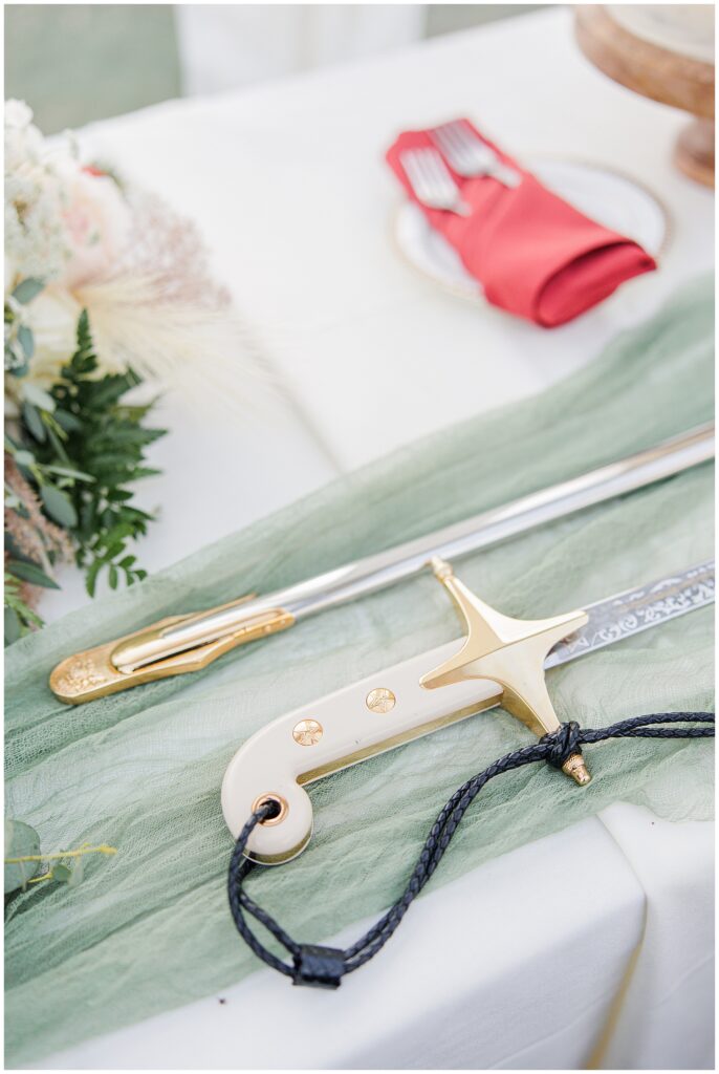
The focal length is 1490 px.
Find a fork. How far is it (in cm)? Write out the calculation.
Position in the image: (471, 153)
Endpoints: (435, 128), (518, 185)
Span in the image = sqrt((518 - 435)**2 + (185 - 128)**2) = 101 px
Physical span ~ 7.2 cm
Distance = focal length * physical span / span in the image = 1490 * 7.2 / 101 = 106.2 cm
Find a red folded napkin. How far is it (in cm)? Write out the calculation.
Position in the image: (528, 242)
Endpoints: (387, 157), (614, 290)
Span in the image = sqrt((614 - 387)**2 + (290 - 157)**2) = 263 px
Physical span ~ 17.7 cm
Distance = focal length * physical span / span in the image = 1490 * 17.7 / 263 = 100.3 cm
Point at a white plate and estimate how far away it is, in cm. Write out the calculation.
Position in the image: (569, 186)
Endpoints: (401, 251), (653, 194)
Span in the image = sqrt((653 - 401)**2 + (251 - 194)**2) = 258 px
Physical span ~ 18.6 cm
Distance = focal length * physical span / span in the image = 1490 * 18.6 / 258 = 107.4 cm
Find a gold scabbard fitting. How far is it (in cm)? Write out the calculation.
Position in the image: (156, 653)
Endpoints: (51, 685), (292, 615)
Span in the image = sqrt((292 - 51)**2 + (685 - 615)**2) = 251 px
Physical span ~ 13.8 cm
Distance = focal length * physical span / span in the image = 1490 * 13.8 / 251 = 81.9 cm
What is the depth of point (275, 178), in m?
1.121
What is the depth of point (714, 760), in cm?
78.4
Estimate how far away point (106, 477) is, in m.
0.901
